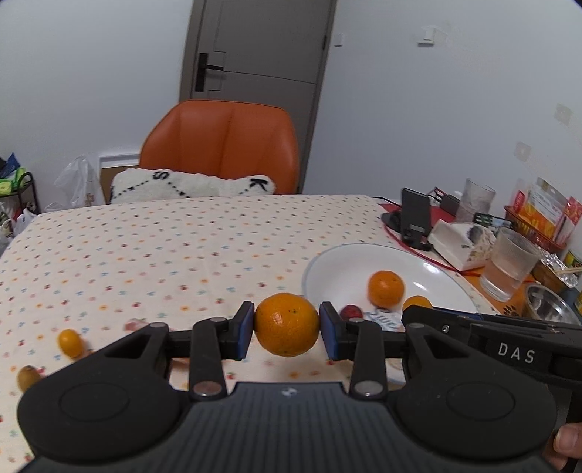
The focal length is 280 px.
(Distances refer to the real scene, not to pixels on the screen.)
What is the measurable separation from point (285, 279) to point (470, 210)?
44.1 cm

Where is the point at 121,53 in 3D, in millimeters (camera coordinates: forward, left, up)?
(1061, 945, 1035)

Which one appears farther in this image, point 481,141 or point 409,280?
point 481,141

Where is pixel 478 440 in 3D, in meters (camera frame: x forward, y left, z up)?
(0.034, -0.038, -0.041)

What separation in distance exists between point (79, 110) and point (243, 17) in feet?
3.589

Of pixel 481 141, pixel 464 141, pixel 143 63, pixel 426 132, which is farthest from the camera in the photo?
pixel 143 63

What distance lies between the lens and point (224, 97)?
145.3 centimetres

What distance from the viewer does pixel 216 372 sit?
0.220ft

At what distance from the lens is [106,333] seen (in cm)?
20.3

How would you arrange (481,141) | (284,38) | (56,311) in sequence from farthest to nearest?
(284,38) → (481,141) → (56,311)

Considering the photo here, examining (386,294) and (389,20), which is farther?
(389,20)

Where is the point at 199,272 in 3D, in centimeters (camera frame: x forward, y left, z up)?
(30.5, 10.6, -4.1)

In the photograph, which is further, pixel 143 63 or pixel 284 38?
pixel 284 38

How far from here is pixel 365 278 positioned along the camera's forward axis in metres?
0.325

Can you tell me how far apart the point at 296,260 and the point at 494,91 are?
35.62 inches

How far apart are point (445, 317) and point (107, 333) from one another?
273 mm

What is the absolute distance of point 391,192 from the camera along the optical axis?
1198mm

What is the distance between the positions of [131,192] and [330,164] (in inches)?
48.45

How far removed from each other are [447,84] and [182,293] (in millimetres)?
1109

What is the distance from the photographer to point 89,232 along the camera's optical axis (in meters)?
0.333

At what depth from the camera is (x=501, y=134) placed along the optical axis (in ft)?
2.159

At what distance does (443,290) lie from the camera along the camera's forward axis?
30.2cm

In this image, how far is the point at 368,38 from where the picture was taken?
45.44 inches
